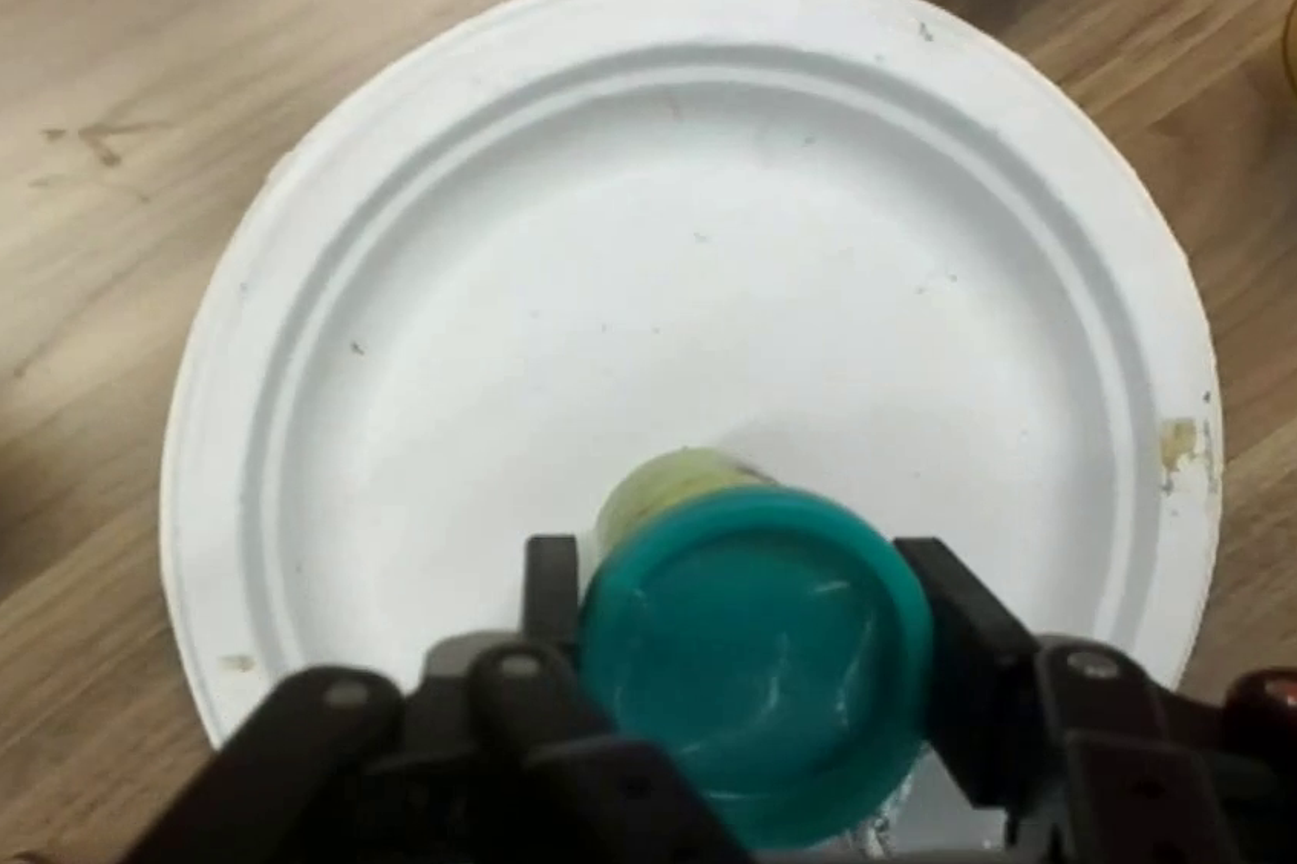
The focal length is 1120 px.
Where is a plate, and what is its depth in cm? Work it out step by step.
Location: (715, 212)
Edges: (181, 370), (1199, 306)
Size in the image = √((1199 - 181)² + (370 - 306)²) = 1020 px
Physical size ≈ 20.5 cm
Distance from the camera = focal length · physical size / size in the image = 1120 · 20.5 / 1020 = 22.5 cm
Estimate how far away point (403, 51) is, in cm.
22.9
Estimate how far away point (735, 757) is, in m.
0.156
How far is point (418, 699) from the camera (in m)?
0.126
